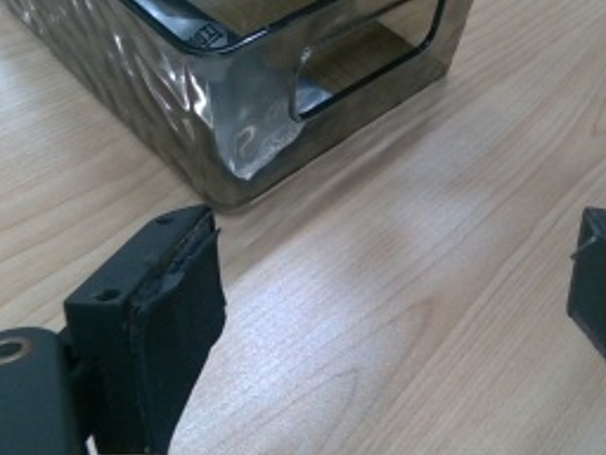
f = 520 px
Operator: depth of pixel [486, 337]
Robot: Approx. 18.4 centimetres.
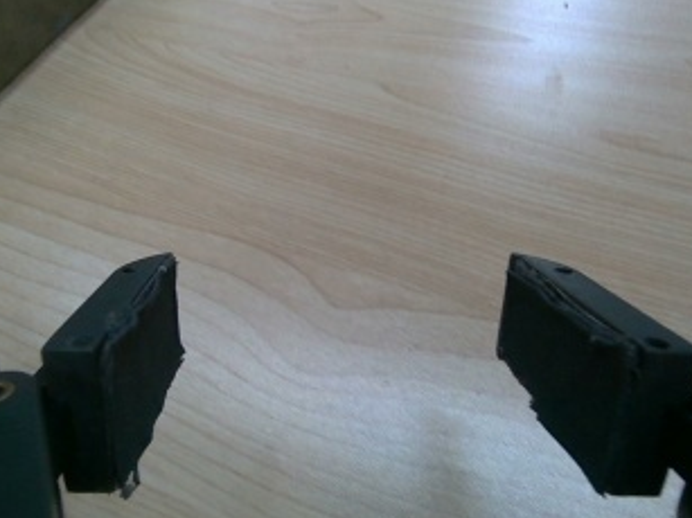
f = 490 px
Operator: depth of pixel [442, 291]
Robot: Approx. 17.1 centimetres.
